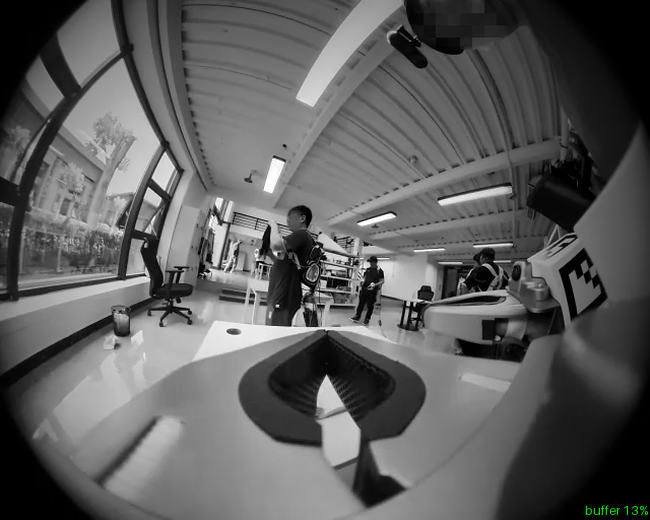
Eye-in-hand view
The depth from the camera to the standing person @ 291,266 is 114 cm.
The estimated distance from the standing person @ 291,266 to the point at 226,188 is 398 cm.
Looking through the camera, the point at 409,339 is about 264 cm away.
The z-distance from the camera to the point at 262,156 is 234 cm.
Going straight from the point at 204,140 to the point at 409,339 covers 535 cm.
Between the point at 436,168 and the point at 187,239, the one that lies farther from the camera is the point at 187,239.
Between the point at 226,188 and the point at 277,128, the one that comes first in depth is the point at 277,128.
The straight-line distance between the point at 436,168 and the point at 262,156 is 291 cm.
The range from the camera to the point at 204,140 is 184 cm.
